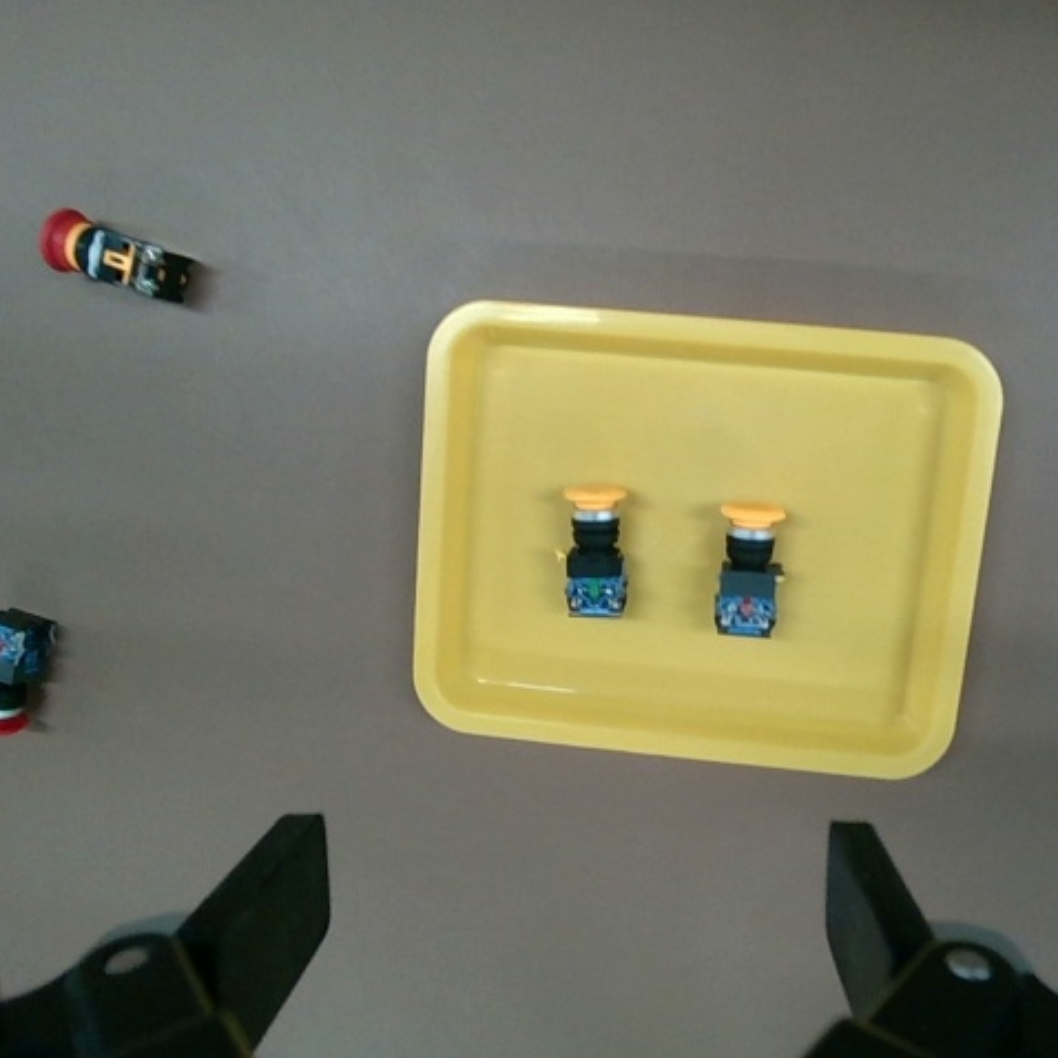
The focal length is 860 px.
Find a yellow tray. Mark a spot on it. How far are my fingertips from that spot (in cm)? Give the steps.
Where the fingertips would meet: pixel (586, 842), depth: about 16.4 cm
Yellow tray: pixel (855, 428), depth: about 51.6 cm
Ahead = object depth - fingertip depth = 51.6 - 16.4 = 35.2 cm
Right of the fingertips: about 13.9 cm
Down from the fingertips: about -12.1 cm
Total distance = sqrt(ahead^2 + right^2 + down^2) = sqrt(35.2^2 + 13.9^2 + (-12.1)^2) = 39.7 cm
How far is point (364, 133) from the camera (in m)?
0.513
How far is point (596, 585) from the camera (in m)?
0.512
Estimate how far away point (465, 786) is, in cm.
57.3
